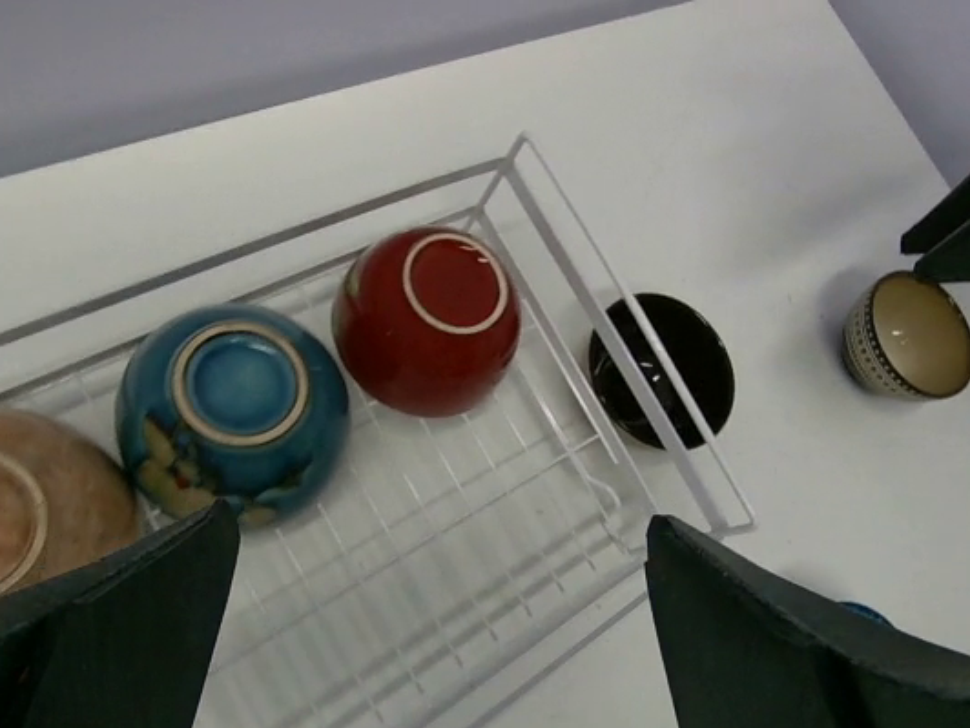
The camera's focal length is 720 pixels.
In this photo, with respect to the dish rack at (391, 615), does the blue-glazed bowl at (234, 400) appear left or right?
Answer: left
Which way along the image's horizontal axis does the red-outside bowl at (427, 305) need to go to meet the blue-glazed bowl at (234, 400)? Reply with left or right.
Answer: left
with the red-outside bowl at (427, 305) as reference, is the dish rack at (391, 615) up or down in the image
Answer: down
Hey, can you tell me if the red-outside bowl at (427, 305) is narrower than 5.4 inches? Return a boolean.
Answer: true
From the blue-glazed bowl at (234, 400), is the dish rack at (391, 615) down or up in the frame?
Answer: down
